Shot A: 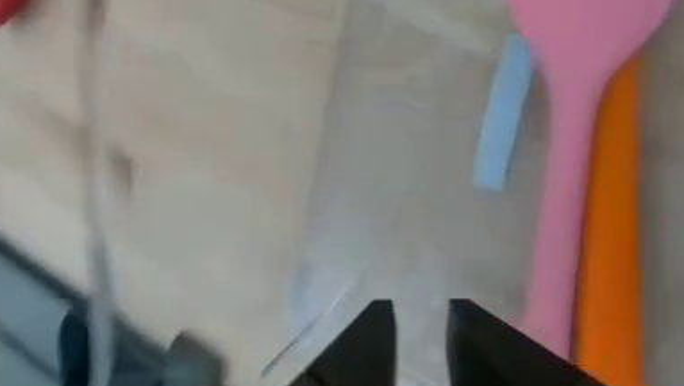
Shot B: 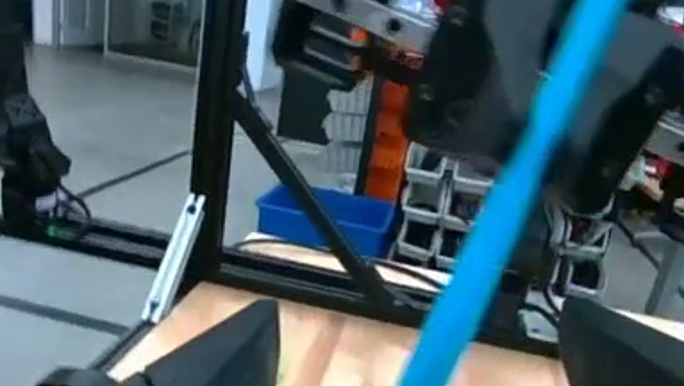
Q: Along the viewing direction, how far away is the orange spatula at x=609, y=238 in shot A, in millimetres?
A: ~146 mm
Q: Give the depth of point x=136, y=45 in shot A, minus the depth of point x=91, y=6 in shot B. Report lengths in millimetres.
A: -5461 mm
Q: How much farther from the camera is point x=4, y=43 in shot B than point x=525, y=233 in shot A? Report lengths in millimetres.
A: 495 mm
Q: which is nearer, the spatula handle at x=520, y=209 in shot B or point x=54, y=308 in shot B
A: The spatula handle at x=520, y=209 in shot B
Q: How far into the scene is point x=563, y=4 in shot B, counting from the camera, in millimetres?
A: ~174 mm
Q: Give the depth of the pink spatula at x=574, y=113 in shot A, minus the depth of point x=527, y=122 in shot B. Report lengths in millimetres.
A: 21 mm
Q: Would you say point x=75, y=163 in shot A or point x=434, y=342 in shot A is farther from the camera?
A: Point x=75, y=163 in shot A
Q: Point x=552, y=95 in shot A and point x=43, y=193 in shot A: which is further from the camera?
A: Point x=43, y=193 in shot A
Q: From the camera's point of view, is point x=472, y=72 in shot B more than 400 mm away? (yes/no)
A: No
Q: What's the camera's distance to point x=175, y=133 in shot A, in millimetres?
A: ~221 mm
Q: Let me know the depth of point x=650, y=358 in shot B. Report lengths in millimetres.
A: ~75 mm
